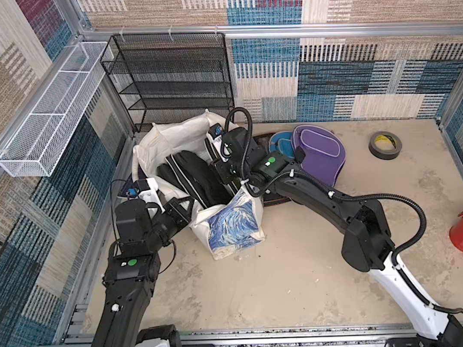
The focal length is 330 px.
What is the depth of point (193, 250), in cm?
92.6
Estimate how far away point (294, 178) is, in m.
0.667
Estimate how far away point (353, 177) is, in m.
1.066
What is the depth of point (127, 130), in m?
1.239
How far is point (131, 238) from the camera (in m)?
0.601
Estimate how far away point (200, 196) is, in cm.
85.4
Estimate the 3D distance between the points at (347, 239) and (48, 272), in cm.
74.3
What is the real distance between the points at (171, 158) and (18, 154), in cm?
34.8
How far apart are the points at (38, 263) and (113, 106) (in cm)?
55.1
